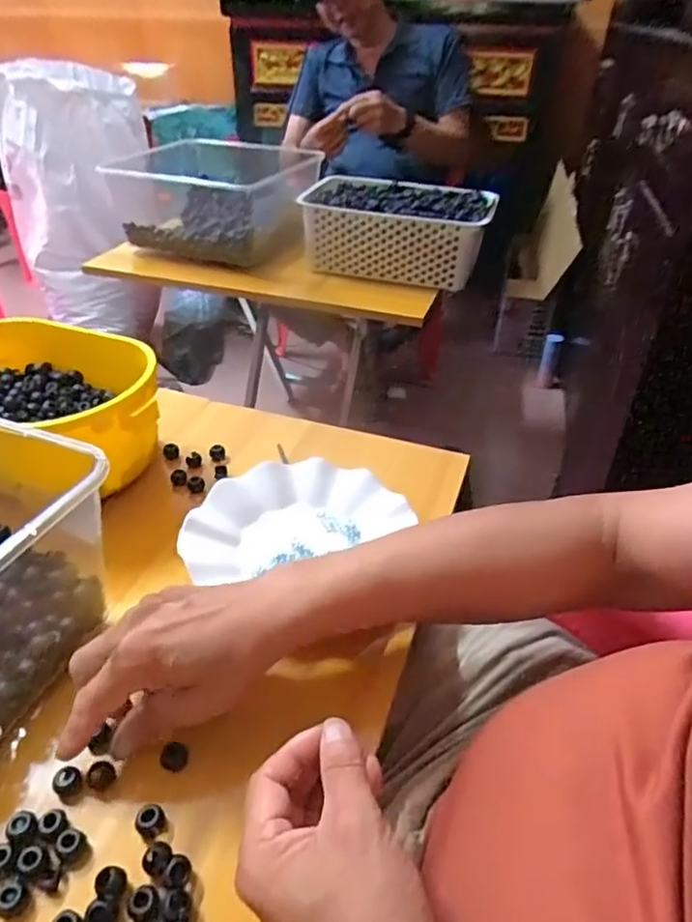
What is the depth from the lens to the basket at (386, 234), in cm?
102.8
